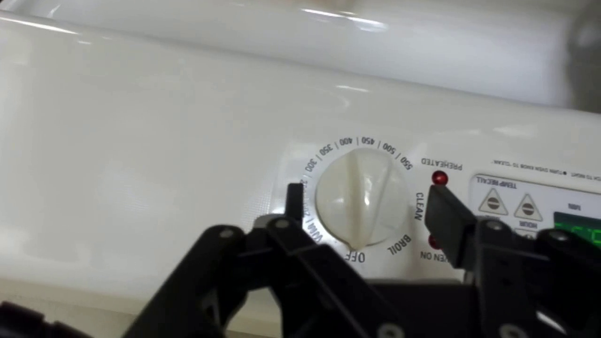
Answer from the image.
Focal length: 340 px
The distance of the surface at x=505, y=121 from the surface at x=91, y=226 is about 24.4 centimetres.
Taking depth into account, the surface at x=478, y=168 and the surface at x=335, y=153 are 8.4 centimetres apart.
The range from the camera to the surface at x=478, y=168 is 20.1 centimetres.
By my estimate, the surface at x=19, y=119 is 19.5 centimetres from the camera.
Comparing how far the surface at x=91, y=226 and the surface at x=516, y=311 are from the camera, the nearer is the surface at x=516, y=311.
The camera's distance to the surface at x=335, y=153 comes out to 19.9 centimetres.
The surface at x=505, y=121 has a depth from the camera of 20.9 centimetres.
